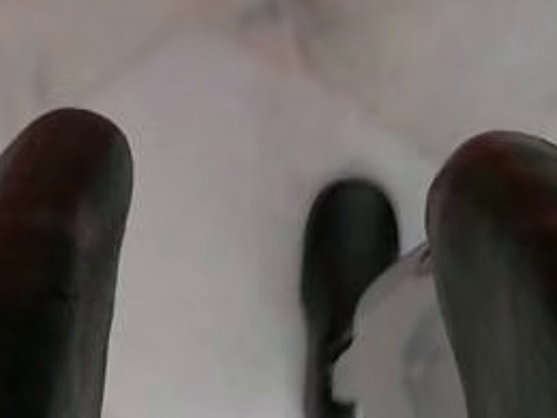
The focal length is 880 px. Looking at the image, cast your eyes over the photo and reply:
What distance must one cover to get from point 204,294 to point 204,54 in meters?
0.180

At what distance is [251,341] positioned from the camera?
0.663 metres

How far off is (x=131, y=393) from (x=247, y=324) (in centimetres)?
10.1

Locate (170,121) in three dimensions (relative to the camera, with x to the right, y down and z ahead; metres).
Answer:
(-0.082, -0.066, 0.652)

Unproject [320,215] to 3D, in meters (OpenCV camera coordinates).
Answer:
(0.030, 0.004, 0.650)

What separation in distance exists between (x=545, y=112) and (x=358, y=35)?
0.502 ft

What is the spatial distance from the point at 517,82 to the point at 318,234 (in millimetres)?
192

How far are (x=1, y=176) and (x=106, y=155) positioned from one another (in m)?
0.012

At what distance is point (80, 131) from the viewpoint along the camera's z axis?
9.6cm

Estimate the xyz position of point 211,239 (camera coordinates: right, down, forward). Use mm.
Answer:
(-51, 22, 658)

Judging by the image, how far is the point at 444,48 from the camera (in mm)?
665

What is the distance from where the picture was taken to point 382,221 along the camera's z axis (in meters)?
0.644

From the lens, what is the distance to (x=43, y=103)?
0.643 meters

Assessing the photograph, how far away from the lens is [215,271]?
65.9 centimetres

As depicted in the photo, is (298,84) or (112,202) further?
(298,84)

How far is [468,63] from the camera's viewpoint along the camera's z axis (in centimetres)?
66.7

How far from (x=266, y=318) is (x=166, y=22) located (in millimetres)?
234

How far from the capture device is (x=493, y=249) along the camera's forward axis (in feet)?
0.288

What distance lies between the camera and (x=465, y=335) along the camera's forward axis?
0.098 metres
